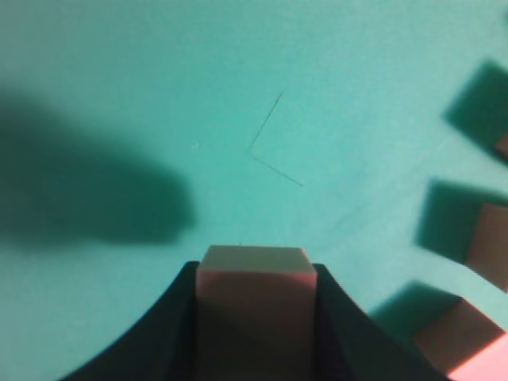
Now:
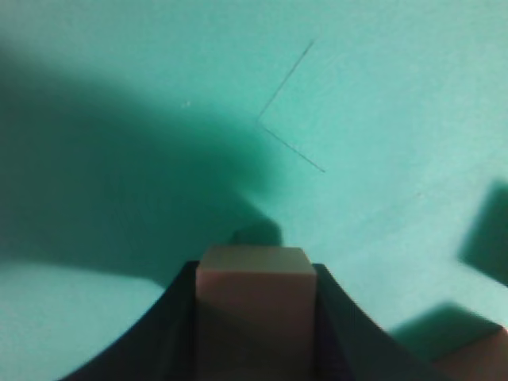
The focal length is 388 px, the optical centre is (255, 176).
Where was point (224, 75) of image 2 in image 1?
[220, 121]
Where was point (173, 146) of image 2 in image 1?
[186, 177]
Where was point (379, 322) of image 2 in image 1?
[362, 304]
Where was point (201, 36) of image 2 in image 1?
[201, 96]
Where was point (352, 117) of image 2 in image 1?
[318, 142]
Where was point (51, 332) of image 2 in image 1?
[97, 341]
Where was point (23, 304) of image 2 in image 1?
[74, 319]
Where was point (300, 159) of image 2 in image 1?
[283, 177]
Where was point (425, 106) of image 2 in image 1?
[370, 129]
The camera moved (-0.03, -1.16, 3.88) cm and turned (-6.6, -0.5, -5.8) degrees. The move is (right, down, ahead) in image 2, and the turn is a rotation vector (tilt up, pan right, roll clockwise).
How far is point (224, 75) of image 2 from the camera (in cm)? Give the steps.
In image 1: (220, 121)
Lens distortion: small
Corrected for the turn = (220, 121) rotated by (6.6, 0.5, 5.8) degrees = (231, 71)
Disparity in x = 231 − 224 = 7 px, too small to triangulate
Depth ≈ 11.8 cm
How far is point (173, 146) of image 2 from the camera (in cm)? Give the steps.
In image 1: (186, 177)
Lens distortion: small
Corrected for the turn = (186, 177) rotated by (6.6, 0.5, 5.8) degrees = (192, 125)
Disparity in y = 125 − 146 = -21 px
Pixels from centre = 125 − 176 = -51 px
Depth = (focal length × move down − pixels from centre × move ahead) / disparity = (388 × (-1.16) − (-51) × 3.88) / (-21) = (-450.08 − (-197.88)) / (-21) = -252.2 / (-21) = 12.0 cm
